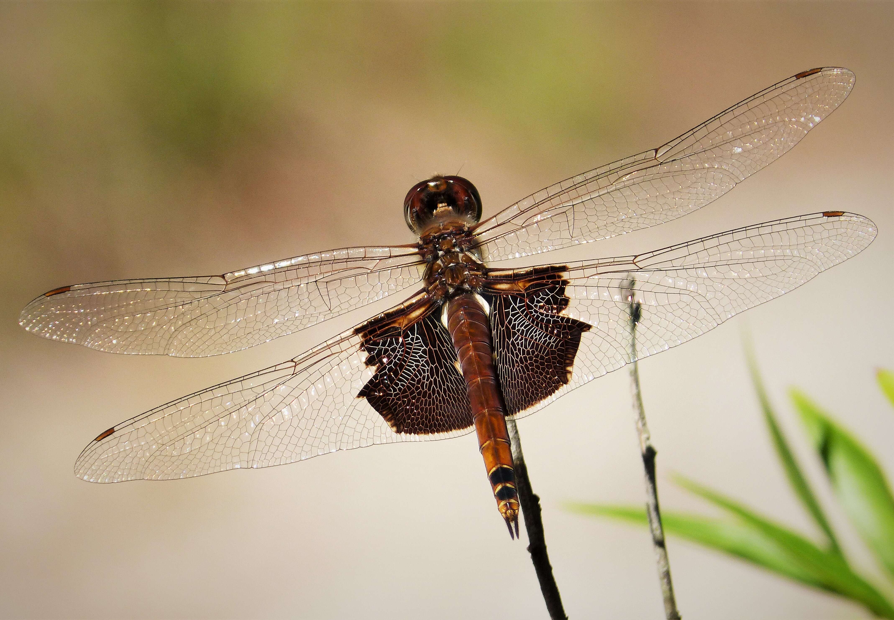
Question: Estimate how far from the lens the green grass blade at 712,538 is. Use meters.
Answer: around 0.069 meters

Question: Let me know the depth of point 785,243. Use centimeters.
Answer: around 5.3 centimeters

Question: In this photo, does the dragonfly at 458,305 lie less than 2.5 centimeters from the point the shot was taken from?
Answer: nope

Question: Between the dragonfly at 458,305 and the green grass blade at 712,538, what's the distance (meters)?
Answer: around 0.044 meters

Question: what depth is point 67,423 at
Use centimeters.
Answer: around 8.4 centimeters

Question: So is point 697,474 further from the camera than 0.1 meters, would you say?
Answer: nope

